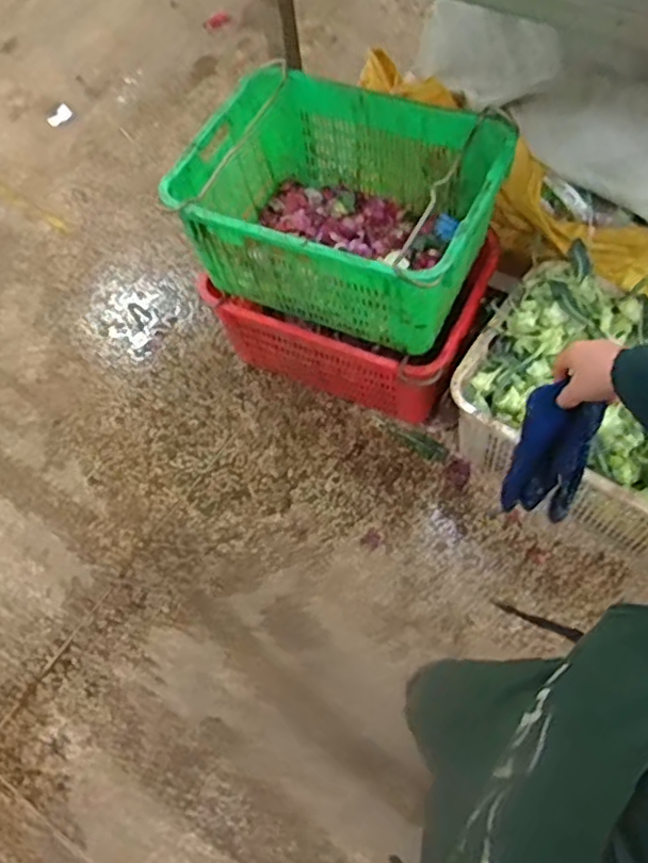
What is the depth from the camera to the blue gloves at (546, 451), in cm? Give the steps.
Opposite edges: (566, 380), (521, 508)
Real span across the view ≈ 17.2 cm
Span in the image = sqrt((566 - 521)^2 + (508 - 380)^2) = 136 px
Focal length ≈ 690 px
Distance from the camera = focal length * real span / span in the image = 690 * 17.2 / 136 = 87.3 cm
